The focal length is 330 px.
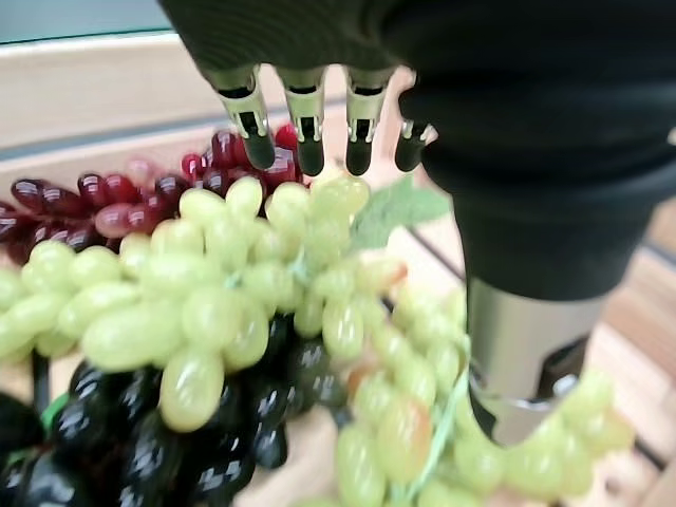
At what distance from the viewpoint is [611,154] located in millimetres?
46

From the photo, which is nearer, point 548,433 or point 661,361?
point 548,433

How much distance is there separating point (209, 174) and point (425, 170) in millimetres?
229

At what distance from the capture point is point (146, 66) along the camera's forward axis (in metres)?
0.244

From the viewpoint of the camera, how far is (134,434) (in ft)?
0.393

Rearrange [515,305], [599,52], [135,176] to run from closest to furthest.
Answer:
[599,52] → [515,305] → [135,176]

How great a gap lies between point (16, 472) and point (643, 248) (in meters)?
0.339

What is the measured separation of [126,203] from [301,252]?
0.142m

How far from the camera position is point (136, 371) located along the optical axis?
132 mm

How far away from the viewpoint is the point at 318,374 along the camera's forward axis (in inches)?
6.50

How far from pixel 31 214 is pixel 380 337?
9.80 inches

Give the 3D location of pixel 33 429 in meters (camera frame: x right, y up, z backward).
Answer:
(-0.110, -0.055, -0.116)

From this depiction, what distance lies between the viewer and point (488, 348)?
0.073 meters

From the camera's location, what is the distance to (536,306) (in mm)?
62

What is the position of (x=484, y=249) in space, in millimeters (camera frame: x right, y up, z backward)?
(26, 4, -62)

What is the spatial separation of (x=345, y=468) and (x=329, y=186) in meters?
0.134

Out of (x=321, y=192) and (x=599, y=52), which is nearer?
(x=599, y=52)

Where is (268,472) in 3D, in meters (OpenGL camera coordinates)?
(-0.036, -0.095, -0.158)

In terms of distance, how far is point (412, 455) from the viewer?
4.85 inches

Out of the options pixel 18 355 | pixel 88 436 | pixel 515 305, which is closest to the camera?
pixel 515 305

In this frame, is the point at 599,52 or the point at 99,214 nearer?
the point at 599,52

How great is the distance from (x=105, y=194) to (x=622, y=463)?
35.7 centimetres

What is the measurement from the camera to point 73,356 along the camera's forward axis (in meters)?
0.198
